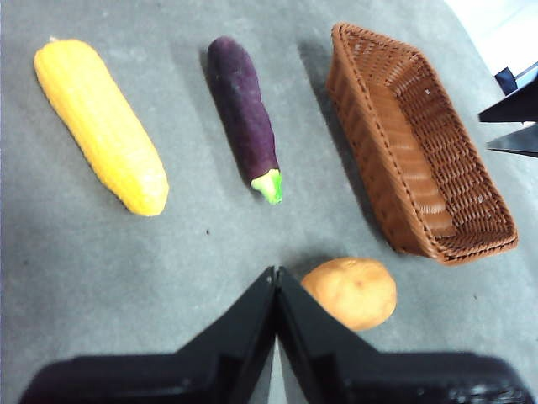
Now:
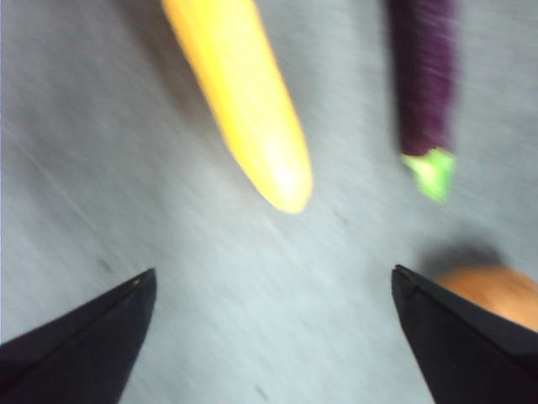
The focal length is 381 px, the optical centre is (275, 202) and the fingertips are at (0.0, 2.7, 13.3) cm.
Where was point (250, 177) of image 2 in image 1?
[116, 187]
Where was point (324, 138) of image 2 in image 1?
[185, 175]
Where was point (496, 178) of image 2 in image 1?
[323, 202]
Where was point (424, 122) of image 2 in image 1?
[257, 153]
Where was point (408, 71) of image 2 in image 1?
[236, 124]
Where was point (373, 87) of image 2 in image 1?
[216, 141]
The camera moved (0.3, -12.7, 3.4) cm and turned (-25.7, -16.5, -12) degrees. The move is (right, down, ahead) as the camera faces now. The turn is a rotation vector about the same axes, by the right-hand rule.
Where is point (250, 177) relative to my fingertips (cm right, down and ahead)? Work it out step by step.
Same point in image 1: (116, 187)
Lens distortion: small
Corrected for the turn = (116, 187) rotated by (25.7, 16.5, 12) degrees = (247, -17)
Disparity in y = -17 - 177 = -194 px
Pixels from centre = -17 - 202 = -219 px
Depth = (focal length * move down - pixels from centre * move ahead) / disparity = (381 * (-12.7) - (-219) * 3.4) / (-194) = (-4838.7 - (-744.6)) / (-194) = -4094.1 / (-194) = 21.1 cm
Right of the camera = (x - centre x) * depth / focal length = (250 - 275) * 21.1 / 381 = -1.4 cm
Down from the camera = (y - centre y) * depth / focal length = (177 - 202) * 21.1 / 381 = -1.4 cm
From the fingertips = (right, down, depth) - fingertips = (-1.4, -1.4, 21.1) - (0.0, 2.7, 13.3) = (-1.4, -4.1, 7.8) cm
Between the fingers? no
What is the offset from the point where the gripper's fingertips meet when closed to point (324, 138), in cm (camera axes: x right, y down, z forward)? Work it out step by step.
Same point in image 1: (185, 175)
Lens distortion: small
Corrected for the turn = (185, 175) rotated by (25.7, 16.5, 12) degrees = (321, -22)
Disparity in y = -22 - 138 = -160 px
Pixels from centre = -22 - 202 = -224 px
Depth = (focal length * move down - pixels from centre * move ahead) / disparity = (381 * (-12.7) - (-224) * 3.4) / (-160) = (-4838.7 - (-761.6)) / (-160) = -4077.1 / (-160) = 25.5 cm
Right of the camera = (x - centre x) * depth / focal length = (324 - 275) * 25.5 / 381 = 3.3 cm
Down from the camera = (y - centre y) * depth / focal length = (138 - 202) * 25.5 / 381 = -4.3 cm
From the fingertips = (right, down, depth) - fingertips = (3.3, -4.3, 25.5) - (0.0, 2.7, 13.3) = (3.3, -7.0, 12.2) cm
Between the fingers? no
